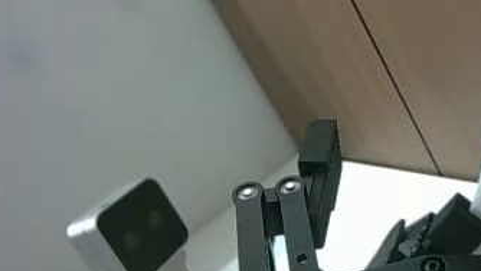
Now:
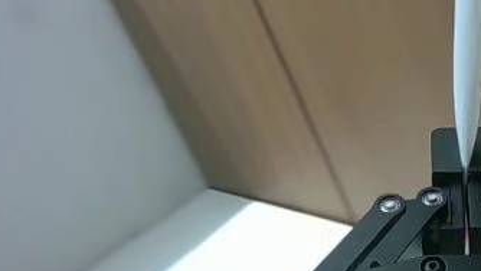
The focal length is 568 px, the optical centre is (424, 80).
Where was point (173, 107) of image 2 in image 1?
[262, 79]
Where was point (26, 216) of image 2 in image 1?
hidden
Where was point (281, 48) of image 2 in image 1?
[363, 14]
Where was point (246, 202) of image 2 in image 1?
hidden
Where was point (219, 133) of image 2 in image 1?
[307, 100]
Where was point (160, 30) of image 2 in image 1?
[248, 8]
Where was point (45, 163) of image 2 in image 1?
[157, 135]
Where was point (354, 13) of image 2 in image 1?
out of view
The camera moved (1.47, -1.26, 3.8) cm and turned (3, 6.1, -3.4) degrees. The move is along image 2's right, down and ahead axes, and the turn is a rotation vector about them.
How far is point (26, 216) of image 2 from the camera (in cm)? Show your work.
In image 1: hidden, so can't triangulate
Depth by eye ≈ 72.1 cm
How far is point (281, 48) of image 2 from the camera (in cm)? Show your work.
In image 1: (363, 14)
Lens distortion: small
Without the rotation = (363, 14) rotated by (-3, -6.1, 3.4) degrees = (305, 38)
Shift in x = 305 - 281 = 24 px
Pixels from centre = 305 - 424 = -119 px
Depth = (focal length * move right - pixels from centre * move ahead) / shift = (568 * 1.47 - (-119) * 3.8) / 24 = (834.96 - (-452.2)) / 24 = 1287.16 / 24 = 53.6 cm
